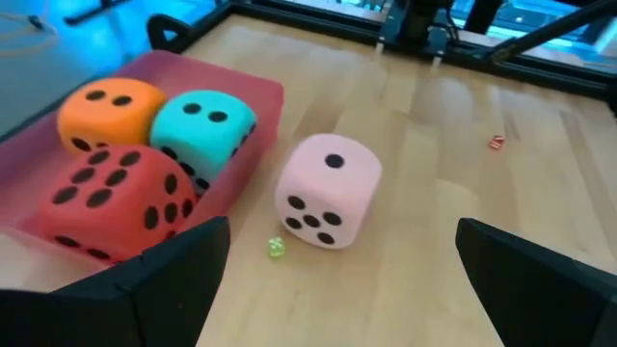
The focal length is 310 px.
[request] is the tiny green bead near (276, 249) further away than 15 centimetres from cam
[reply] Yes
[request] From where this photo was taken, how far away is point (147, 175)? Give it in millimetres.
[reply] 220 millimetres
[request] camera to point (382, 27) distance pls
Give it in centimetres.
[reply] 56.1 centimetres
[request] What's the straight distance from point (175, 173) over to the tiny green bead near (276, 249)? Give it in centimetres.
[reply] 11.1 centimetres
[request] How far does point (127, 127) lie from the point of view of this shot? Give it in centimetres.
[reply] 27.2 centimetres
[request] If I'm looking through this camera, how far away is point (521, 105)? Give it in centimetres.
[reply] 48.6 centimetres
